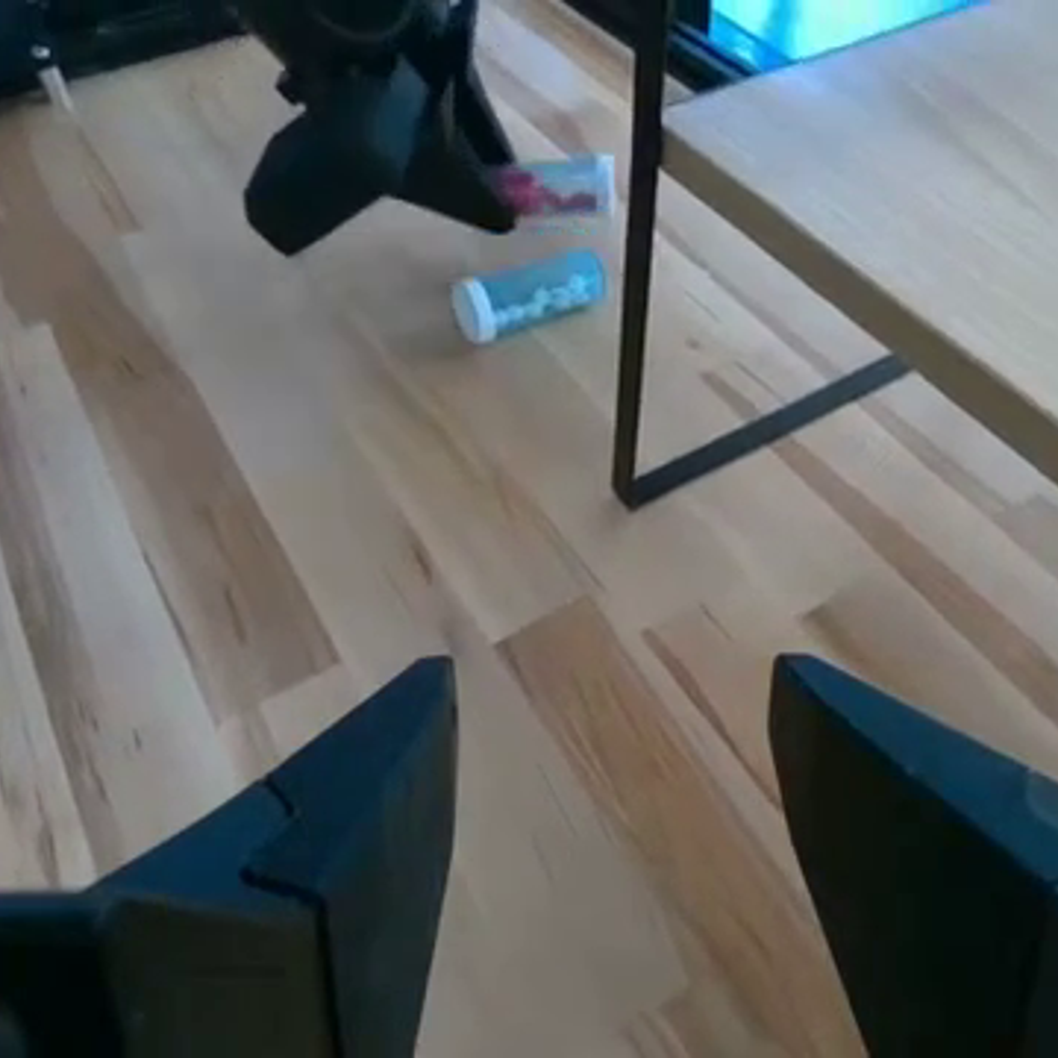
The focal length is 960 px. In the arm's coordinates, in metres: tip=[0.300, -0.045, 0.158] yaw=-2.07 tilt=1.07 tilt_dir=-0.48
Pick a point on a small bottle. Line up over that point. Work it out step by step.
Small bottle: pixel (509, 298)
Where the gripper would land: (612, 1048)
Gap right in the picture ≈ -0.029 m
Gap up in the picture ≈ 0.284 m
Picture right, in the arm's axes = (cos(yaw), sin(yaw)) = (cos(-2.07), sin(-2.07)) = (-0.479, -0.878)
Picture up, in the arm's axes = (-sin(yaw), cos(yaw)) = (0.878, -0.479)
Move = gap right × picture right + gap up × picture up = -0.029 × (-0.479, -0.878) + 0.284 × (0.878, -0.479) = (0.263, -0.111) m
New position = tip + move = (0.300, -0.045) + (0.263, -0.111) = (0.563, -0.156) m
Length of the move = √(0.263² + (-0.111)²) = 0.285 m
Lined up already (within 0.02 m)? 0.285 ≥ 0.02, so no
